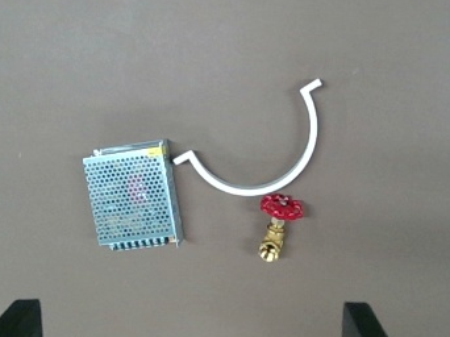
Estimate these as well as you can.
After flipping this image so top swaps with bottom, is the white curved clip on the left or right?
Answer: right
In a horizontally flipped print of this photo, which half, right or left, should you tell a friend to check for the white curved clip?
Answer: left
